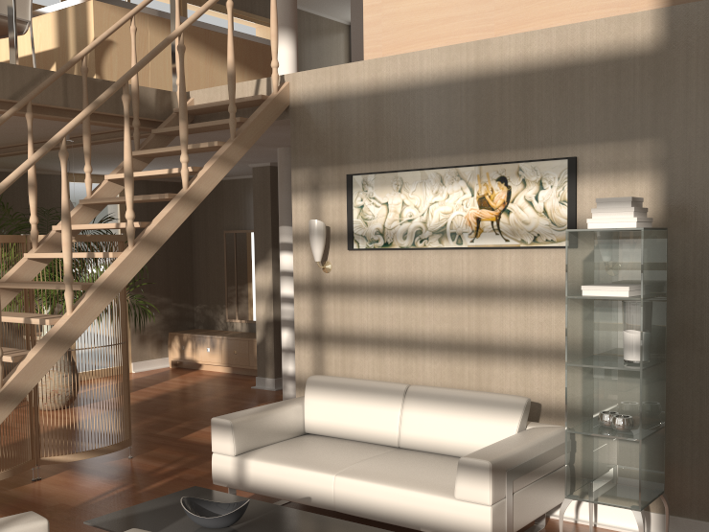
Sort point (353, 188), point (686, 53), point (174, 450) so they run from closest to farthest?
point (686, 53) < point (353, 188) < point (174, 450)

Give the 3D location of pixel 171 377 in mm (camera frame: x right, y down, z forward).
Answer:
(-2176, 1318, 9969)

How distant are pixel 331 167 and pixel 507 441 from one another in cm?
230

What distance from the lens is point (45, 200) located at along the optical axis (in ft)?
30.9

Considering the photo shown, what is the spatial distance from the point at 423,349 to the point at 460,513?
5.00 feet

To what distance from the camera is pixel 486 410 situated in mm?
4484

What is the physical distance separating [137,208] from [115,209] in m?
0.33

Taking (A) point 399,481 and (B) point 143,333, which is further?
(B) point 143,333

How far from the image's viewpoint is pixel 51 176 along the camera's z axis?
9.47 m

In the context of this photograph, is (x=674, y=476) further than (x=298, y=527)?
Yes

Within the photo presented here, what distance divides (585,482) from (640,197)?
1431 mm

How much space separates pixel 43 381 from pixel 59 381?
15 cm

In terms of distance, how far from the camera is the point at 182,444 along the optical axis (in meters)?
6.57

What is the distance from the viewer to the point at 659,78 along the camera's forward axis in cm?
437

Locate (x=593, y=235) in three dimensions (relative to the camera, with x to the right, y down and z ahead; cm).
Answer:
(119, -15, 429)

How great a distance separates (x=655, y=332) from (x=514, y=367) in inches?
41.7

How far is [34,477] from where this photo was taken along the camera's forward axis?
18.3ft

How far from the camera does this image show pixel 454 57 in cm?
506

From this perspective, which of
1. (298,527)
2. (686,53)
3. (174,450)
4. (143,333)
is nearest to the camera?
(298,527)

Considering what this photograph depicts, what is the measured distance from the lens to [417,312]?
17.3 ft

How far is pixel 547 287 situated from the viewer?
475cm

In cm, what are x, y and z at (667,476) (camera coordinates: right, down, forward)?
(162, 109, 440)

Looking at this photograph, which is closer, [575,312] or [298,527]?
[298,527]
